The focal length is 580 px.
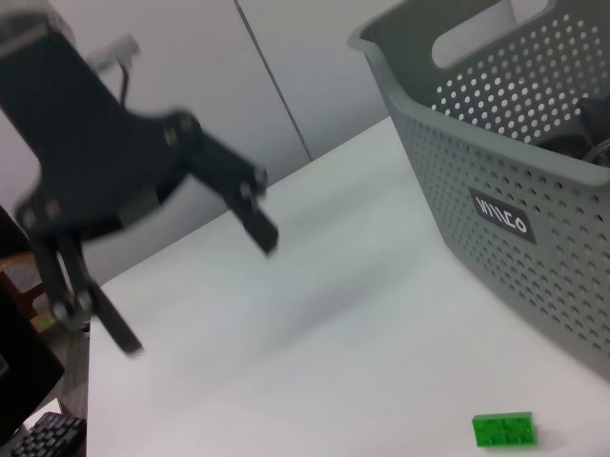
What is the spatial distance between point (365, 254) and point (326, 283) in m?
0.046

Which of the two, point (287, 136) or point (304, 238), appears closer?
point (304, 238)

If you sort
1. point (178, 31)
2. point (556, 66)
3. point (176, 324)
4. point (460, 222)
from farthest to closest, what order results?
point (178, 31) > point (176, 324) > point (556, 66) > point (460, 222)

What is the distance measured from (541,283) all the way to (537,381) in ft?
0.213

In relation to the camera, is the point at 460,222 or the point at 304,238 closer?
the point at 460,222

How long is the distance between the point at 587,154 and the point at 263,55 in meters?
0.432

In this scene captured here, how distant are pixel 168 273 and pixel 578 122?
465 millimetres

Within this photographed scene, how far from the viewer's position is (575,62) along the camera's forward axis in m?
0.509

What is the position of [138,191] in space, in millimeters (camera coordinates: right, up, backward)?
(-102, 24, -344)

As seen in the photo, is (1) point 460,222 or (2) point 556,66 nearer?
(1) point 460,222

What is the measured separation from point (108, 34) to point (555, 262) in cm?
58.6

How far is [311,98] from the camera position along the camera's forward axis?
2.578 ft

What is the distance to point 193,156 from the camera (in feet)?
1.179

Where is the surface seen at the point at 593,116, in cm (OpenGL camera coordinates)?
(24.3, 9.9, -50.1)

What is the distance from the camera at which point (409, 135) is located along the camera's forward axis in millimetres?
415

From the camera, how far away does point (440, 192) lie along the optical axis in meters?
0.419

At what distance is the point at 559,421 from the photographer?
0.324 m

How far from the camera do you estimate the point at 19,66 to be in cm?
32.4

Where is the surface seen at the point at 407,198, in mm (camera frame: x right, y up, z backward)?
(99, 34, -591)

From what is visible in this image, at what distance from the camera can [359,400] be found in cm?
39.9

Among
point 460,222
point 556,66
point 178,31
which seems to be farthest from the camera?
point 178,31

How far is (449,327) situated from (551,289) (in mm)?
106

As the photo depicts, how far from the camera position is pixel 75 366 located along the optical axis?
2062 mm
